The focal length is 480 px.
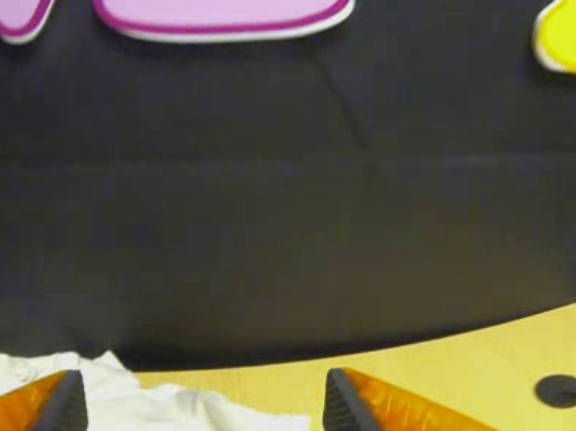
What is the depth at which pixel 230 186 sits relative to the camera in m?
0.307

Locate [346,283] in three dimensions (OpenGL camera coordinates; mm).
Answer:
(50, -63, -383)

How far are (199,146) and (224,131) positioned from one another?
19 millimetres

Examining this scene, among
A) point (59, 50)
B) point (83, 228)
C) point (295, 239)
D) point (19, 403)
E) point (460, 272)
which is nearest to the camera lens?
point (19, 403)

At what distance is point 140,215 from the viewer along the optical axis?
12.00 inches

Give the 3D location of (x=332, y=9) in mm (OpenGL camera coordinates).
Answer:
(31, 136, -255)

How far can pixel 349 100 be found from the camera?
0.293 metres

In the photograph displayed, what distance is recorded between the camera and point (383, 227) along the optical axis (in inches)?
14.02

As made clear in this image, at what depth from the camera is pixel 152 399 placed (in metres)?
0.360

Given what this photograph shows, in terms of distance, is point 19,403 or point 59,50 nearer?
point 19,403

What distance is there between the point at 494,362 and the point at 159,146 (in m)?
0.388

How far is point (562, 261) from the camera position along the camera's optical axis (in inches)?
17.50

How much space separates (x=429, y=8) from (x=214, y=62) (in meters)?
0.149

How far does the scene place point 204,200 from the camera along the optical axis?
0.309 m

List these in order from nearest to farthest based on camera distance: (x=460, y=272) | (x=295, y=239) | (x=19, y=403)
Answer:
(x=19, y=403)
(x=295, y=239)
(x=460, y=272)

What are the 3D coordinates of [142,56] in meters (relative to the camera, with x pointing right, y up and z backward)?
(-0.080, 0.103, -0.244)

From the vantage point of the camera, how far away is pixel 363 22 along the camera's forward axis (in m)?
0.268

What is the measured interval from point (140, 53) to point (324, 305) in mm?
268

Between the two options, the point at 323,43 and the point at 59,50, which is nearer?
the point at 59,50

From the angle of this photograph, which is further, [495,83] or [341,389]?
[495,83]

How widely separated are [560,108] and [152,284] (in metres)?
0.369

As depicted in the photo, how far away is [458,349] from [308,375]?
15.8 cm

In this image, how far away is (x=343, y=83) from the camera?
0.937ft
